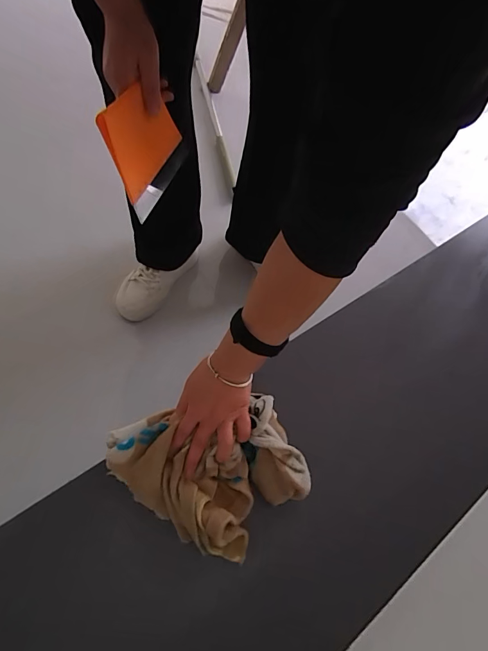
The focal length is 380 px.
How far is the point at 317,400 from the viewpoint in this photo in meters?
0.636

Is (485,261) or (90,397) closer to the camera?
(485,261)

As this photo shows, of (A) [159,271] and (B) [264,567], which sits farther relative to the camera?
(A) [159,271]

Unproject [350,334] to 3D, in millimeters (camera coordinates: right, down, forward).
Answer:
(192, 17, 677)

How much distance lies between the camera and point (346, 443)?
60.6cm

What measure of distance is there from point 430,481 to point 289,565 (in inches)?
9.59

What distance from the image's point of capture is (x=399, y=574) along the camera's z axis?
497mm

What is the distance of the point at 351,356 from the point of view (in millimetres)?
665

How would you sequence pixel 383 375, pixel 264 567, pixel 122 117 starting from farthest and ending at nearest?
pixel 383 375
pixel 264 567
pixel 122 117

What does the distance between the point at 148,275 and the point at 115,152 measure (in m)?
0.440

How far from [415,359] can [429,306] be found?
0.117 metres

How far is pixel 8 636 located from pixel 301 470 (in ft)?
1.334

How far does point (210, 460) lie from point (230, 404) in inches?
3.18

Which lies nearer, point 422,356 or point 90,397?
point 422,356

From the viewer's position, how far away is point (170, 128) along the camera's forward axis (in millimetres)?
529

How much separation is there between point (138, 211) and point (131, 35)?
0.194 meters

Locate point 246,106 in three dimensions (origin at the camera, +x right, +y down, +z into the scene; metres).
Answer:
(0.008, -0.734, 1.262)

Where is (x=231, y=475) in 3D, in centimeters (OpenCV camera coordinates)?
(-1.6, 19.2, 48.3)

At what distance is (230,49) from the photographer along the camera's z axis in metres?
1.174

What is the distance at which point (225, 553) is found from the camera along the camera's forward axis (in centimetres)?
46.4

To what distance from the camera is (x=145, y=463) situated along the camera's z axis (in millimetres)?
481

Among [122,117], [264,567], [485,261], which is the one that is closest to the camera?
[122,117]

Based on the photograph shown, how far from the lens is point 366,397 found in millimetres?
644
